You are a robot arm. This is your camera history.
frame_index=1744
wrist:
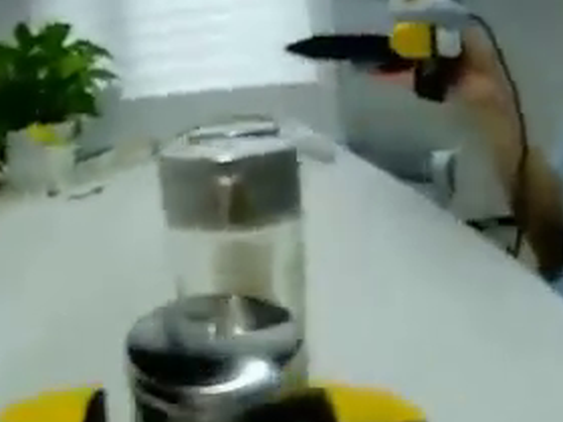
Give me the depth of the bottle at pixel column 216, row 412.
80 millimetres.
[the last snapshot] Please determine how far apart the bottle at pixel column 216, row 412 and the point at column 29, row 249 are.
435 millimetres.
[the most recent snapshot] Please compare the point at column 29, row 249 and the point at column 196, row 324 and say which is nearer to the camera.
The point at column 196, row 324.
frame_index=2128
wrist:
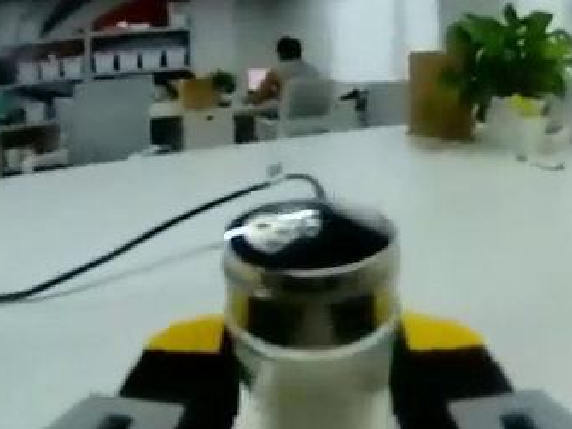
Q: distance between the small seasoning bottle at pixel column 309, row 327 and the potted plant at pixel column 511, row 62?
865 millimetres.
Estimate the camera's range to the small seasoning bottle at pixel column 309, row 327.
84 millimetres.
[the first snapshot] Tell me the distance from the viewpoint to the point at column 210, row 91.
2305 millimetres.
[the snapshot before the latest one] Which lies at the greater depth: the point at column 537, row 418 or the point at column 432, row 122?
The point at column 432, row 122.
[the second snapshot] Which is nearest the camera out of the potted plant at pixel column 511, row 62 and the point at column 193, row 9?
The potted plant at pixel column 511, row 62.
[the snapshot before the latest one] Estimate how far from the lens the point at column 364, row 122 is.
2124 millimetres.
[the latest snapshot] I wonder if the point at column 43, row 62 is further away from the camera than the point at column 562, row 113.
Yes.
